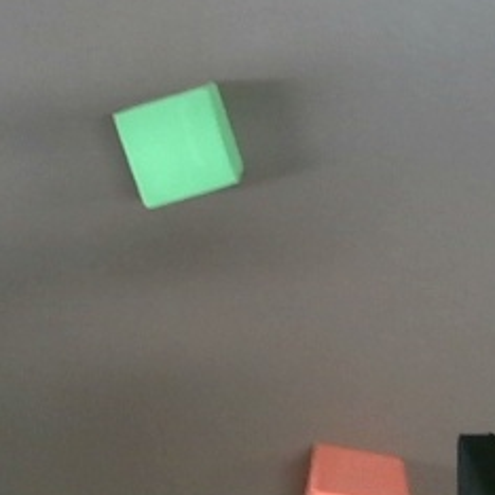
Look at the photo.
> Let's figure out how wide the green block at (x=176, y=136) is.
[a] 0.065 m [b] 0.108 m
a
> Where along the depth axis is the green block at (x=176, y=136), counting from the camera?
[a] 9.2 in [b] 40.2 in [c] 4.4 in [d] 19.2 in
d
